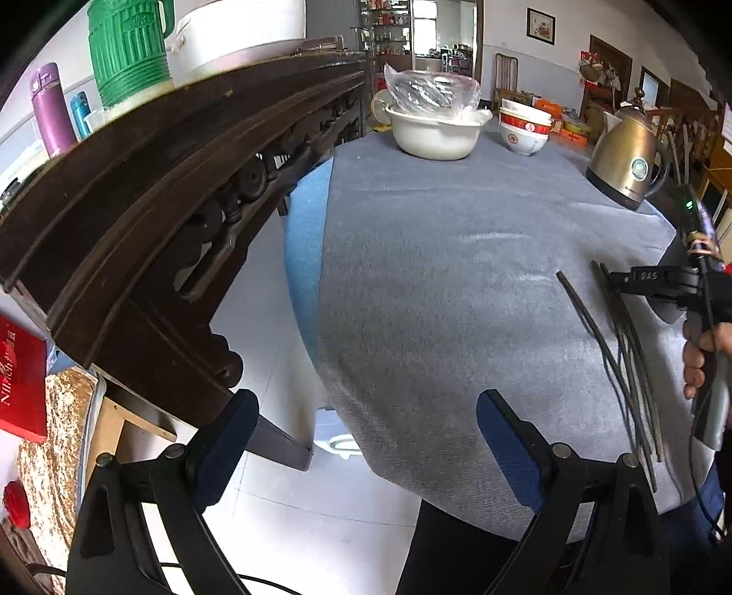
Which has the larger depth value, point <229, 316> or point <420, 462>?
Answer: point <229, 316>
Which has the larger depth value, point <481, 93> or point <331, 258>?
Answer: point <481, 93>
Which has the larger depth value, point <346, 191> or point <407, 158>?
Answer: point <407, 158>
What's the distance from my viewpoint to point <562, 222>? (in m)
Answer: 0.313
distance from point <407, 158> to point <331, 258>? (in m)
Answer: 0.282
